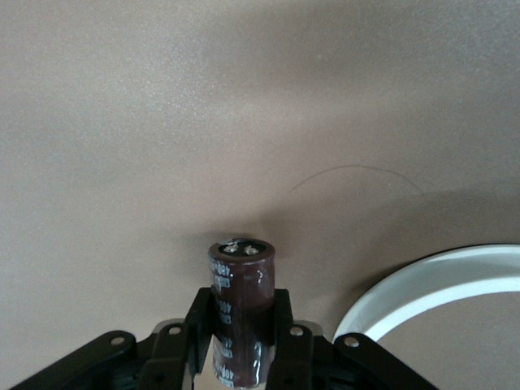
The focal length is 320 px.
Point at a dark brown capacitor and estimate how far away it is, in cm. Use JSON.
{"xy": [240, 305], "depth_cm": 13.1}
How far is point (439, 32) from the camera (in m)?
0.12
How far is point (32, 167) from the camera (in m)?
0.16
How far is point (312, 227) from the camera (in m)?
0.16
